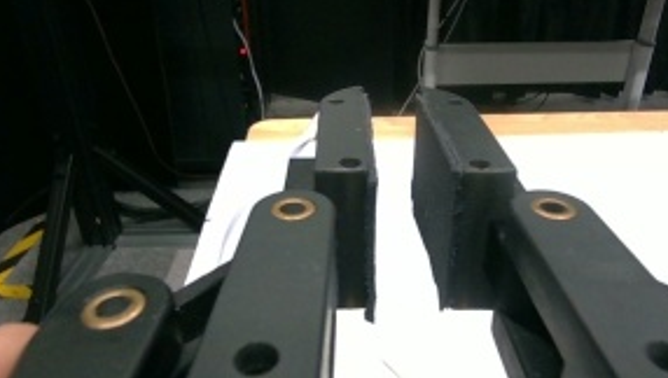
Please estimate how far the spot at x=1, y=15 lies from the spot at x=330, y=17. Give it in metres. 1.08
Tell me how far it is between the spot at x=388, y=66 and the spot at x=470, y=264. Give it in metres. 1.96
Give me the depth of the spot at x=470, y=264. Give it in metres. 0.09
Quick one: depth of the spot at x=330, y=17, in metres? 1.93
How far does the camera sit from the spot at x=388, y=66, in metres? 1.98
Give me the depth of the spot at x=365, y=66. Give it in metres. 2.00
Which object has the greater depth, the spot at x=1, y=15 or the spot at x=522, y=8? spot at x=522, y=8
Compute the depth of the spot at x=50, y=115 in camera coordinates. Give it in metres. 1.28
